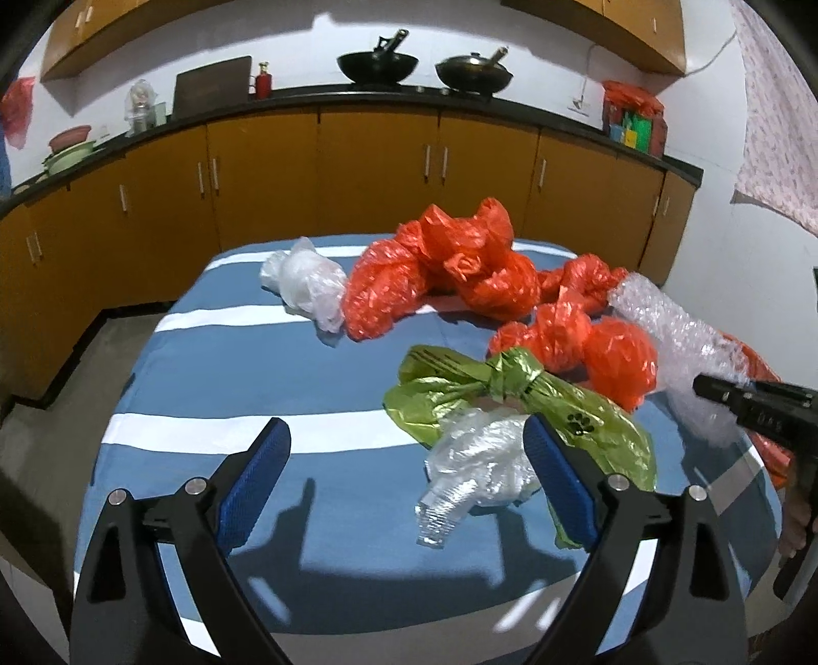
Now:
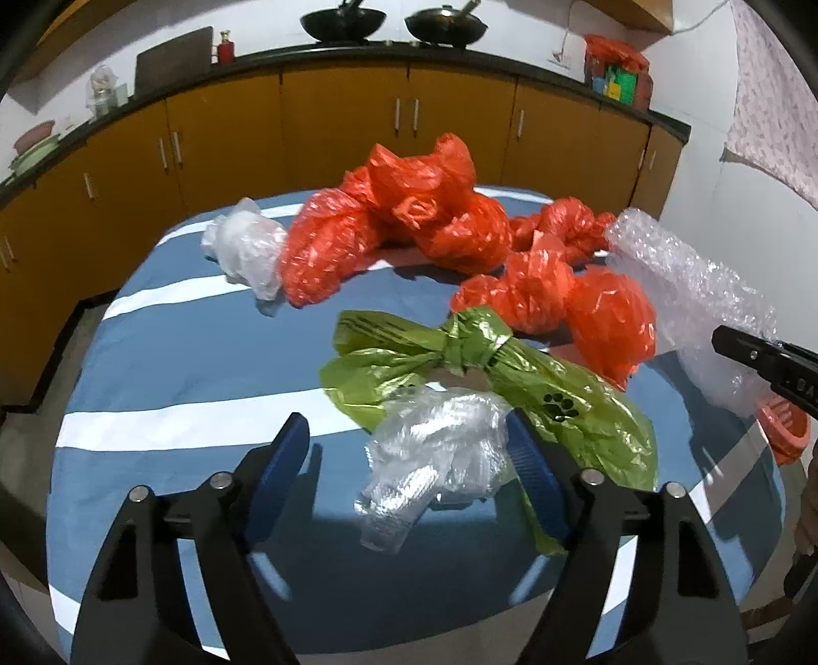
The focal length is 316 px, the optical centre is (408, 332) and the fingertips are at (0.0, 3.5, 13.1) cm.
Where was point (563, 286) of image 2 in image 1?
[582, 332]
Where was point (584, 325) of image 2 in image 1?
[598, 363]
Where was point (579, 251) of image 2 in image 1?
[595, 302]
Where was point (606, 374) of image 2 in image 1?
[615, 402]
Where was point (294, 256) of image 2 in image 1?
[356, 296]
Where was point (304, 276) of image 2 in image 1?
[365, 314]
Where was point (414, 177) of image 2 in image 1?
[462, 236]
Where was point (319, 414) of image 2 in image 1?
[381, 431]
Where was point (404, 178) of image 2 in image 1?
[455, 236]
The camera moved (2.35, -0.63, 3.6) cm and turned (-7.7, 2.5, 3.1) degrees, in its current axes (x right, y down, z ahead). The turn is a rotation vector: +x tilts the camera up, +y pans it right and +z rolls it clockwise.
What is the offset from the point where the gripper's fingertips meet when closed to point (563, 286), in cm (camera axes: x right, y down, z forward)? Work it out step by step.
Same point in image 1: (582, 332)
Lens distortion: too large to triangulate
Estimated depth ≈ 16.1 cm
Right of the camera ≈ 8.7 cm
Down from the camera ≈ -2.6 cm
From the fingertips = (right, down, depth) − fingertips = (8.7, -2.6, 16.1) − (0.0, 3.5, 13.1) = (8.7, -6.1, 3.0) cm
Between the fingers? no
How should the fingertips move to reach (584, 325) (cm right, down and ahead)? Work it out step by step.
Same point in image 1: (598, 363)
Lens distortion: too large to triangulate
Estimated depth ≈ 14.4 cm
Right of the camera ≈ 9.0 cm
Down from the camera ≈ -0.4 cm
From the fingertips = (right, down, depth) − fingertips = (9.0, -0.4, 14.4) − (0.0, 3.5, 13.1) = (9.0, -3.9, 1.3) cm
Between the fingers? no
